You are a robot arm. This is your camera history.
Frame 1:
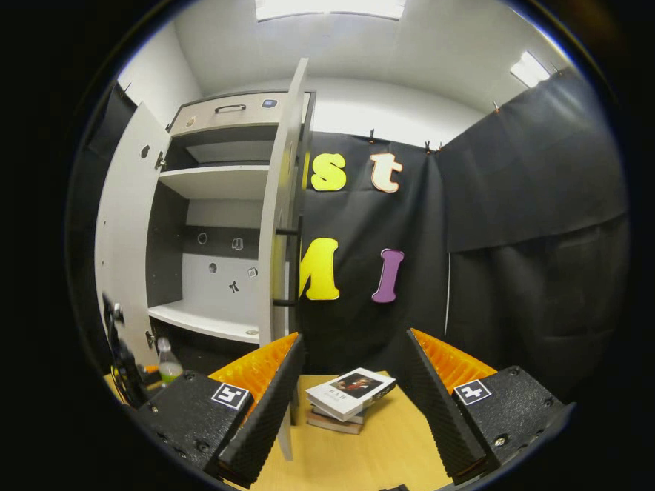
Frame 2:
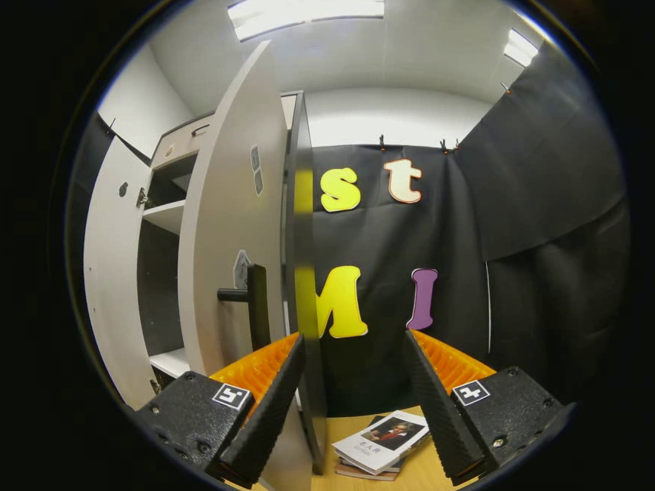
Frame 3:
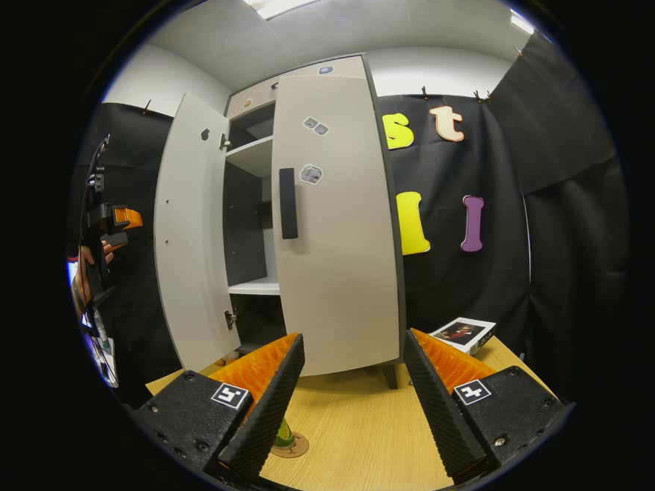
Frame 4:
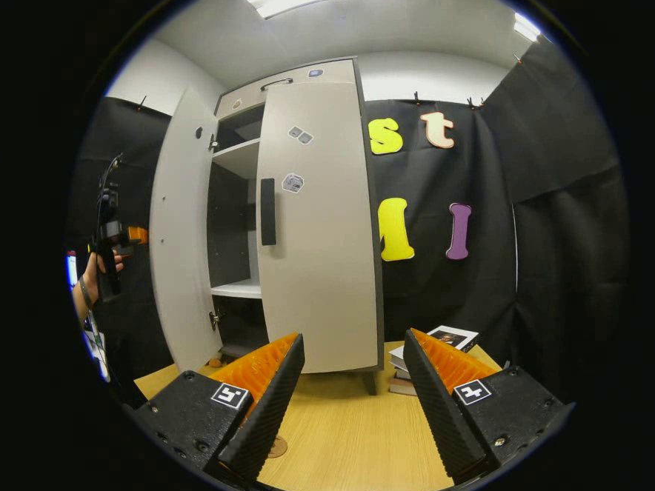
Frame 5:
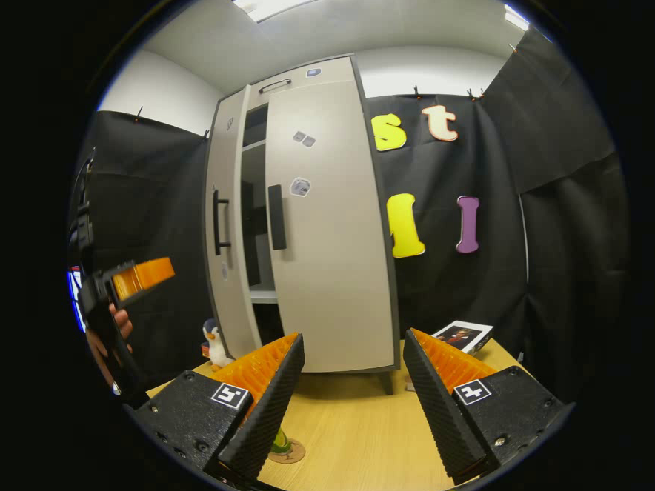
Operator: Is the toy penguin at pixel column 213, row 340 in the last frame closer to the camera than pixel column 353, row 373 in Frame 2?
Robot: yes
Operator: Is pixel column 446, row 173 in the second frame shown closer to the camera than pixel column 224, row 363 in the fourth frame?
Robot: no
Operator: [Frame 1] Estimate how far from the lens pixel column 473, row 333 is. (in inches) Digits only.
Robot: 30.7
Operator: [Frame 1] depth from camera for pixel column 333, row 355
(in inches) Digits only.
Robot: 38.0
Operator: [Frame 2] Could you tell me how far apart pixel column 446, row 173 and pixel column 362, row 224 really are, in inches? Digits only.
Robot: 21.2
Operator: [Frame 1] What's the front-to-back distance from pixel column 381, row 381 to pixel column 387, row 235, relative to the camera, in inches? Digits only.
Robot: 20.7
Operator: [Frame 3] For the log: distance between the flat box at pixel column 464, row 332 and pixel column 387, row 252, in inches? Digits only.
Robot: 14.7
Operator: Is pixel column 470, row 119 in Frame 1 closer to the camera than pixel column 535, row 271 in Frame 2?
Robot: no
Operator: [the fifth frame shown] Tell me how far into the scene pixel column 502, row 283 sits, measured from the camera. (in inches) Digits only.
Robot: 31.7
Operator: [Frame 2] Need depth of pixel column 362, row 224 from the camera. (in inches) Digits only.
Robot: 35.0
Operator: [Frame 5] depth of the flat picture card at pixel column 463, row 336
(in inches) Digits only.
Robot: 18.5
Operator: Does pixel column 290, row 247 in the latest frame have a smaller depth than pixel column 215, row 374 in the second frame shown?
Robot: no
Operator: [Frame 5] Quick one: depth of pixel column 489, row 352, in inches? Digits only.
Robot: 18.5
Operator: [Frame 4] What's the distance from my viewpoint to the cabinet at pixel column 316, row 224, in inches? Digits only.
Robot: 17.1
